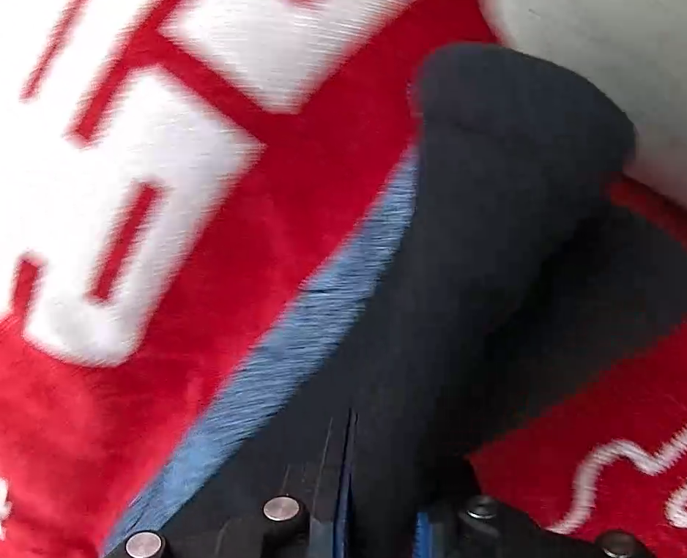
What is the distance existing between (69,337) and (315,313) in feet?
0.55

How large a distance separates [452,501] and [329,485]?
0.090 ft

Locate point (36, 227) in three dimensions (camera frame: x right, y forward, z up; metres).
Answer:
(-0.167, 0.202, 0.030)

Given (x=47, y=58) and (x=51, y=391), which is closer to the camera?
(x=47, y=58)

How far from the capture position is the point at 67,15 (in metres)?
0.15

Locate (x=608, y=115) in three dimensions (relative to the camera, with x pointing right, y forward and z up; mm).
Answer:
(77, 111, 50)

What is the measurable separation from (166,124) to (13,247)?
117 millimetres

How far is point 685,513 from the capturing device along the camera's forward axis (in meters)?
0.10

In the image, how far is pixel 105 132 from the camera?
18.6 centimetres

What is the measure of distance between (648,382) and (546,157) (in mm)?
87

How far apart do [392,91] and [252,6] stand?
0.257 ft

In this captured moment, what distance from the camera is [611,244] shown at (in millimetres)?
139

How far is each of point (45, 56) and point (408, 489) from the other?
233mm

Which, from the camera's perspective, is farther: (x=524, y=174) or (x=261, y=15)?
(x=261, y=15)

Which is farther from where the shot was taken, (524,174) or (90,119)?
(90,119)

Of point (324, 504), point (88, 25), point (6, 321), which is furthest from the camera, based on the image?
point (6, 321)

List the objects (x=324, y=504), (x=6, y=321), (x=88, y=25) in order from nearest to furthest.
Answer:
(x=324, y=504)
(x=88, y=25)
(x=6, y=321)

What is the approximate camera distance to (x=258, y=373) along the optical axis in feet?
0.68

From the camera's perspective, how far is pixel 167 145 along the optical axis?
7.79 inches

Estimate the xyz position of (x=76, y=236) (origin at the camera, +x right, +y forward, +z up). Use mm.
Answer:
(-143, 210, 24)

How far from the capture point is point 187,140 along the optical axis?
7.83 inches

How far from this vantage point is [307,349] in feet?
0.65

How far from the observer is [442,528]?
82mm
